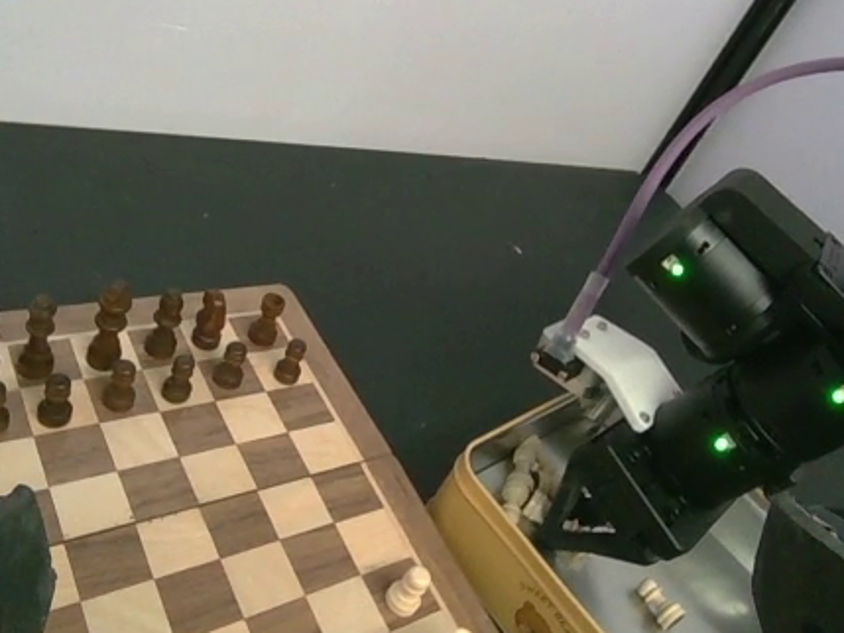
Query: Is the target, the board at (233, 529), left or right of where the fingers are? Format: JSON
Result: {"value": "left"}
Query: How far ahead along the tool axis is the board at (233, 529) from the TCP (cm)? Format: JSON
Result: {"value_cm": 20.3}
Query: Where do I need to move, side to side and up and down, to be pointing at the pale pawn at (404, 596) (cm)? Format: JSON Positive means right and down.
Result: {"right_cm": -0.1, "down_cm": 21.6}
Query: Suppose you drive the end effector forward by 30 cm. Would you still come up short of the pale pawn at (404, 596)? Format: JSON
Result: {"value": false}
